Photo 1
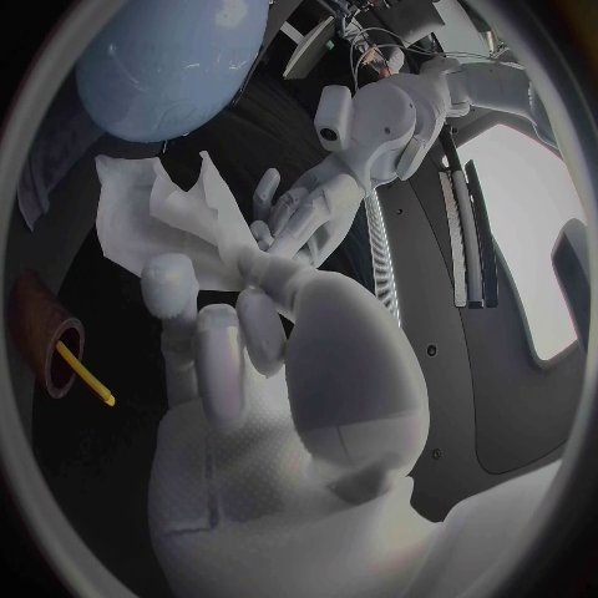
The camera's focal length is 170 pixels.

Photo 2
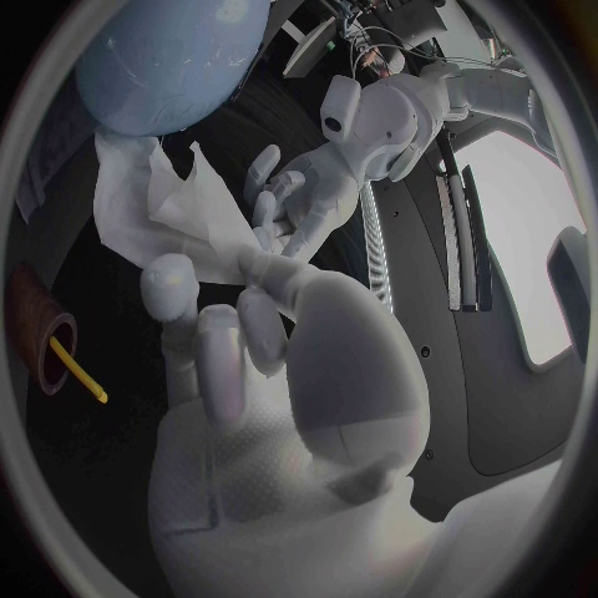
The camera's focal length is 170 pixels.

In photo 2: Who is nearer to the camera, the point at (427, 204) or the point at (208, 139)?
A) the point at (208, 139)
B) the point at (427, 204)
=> A
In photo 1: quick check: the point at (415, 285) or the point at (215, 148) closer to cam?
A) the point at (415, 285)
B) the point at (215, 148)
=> B
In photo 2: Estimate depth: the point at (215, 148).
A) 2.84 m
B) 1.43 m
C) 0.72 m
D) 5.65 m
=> C
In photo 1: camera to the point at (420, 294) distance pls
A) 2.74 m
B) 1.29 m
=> B
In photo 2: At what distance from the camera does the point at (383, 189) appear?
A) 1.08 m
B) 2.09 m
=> B
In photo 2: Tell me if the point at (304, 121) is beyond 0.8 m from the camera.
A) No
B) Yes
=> B
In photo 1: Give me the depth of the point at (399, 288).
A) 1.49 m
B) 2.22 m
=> A
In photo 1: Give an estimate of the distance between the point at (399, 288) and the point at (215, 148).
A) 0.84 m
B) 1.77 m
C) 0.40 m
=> B
